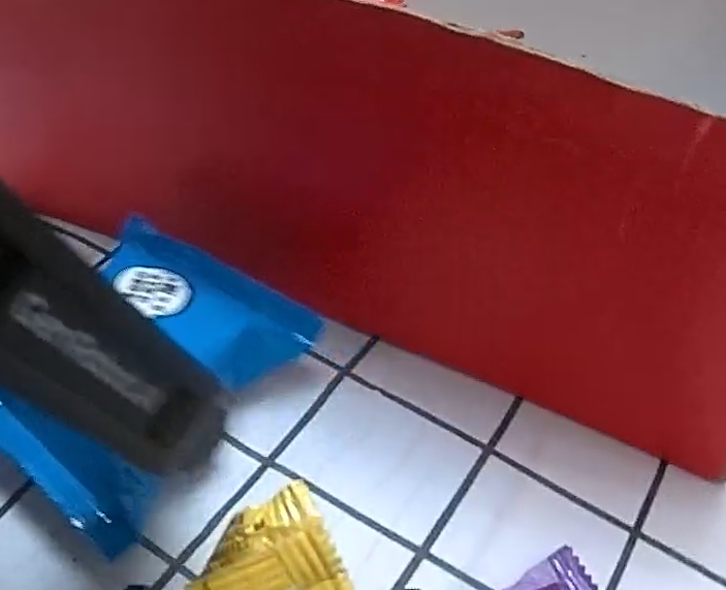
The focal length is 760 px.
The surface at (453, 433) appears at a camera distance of 211 millimetres.
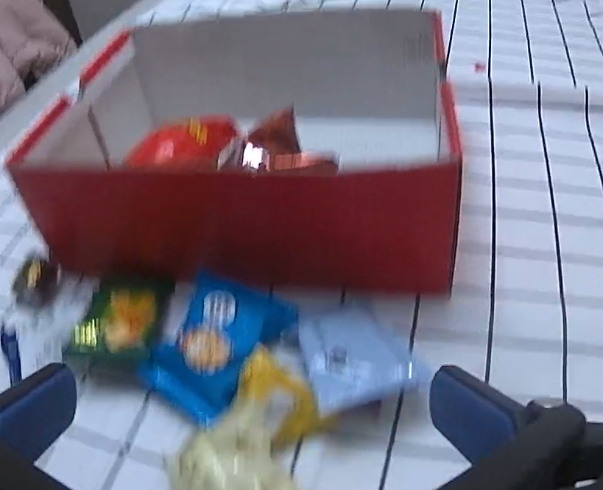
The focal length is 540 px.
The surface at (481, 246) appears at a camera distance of 366 millimetres.
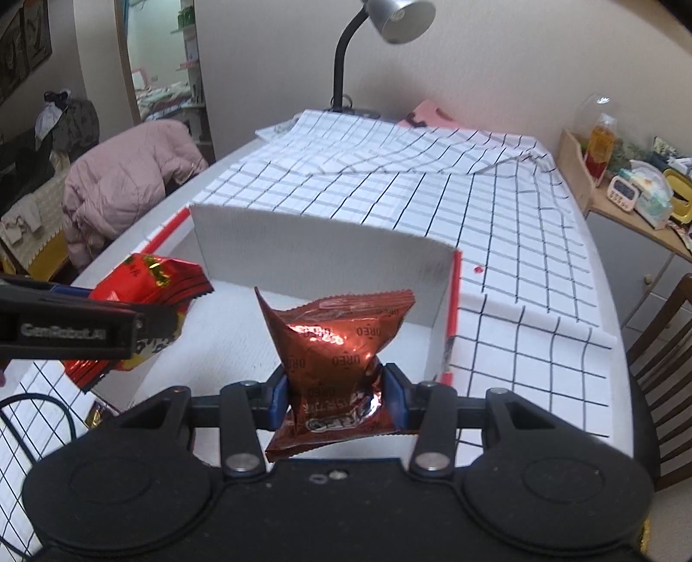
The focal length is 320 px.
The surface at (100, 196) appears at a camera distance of 767 millimetres.
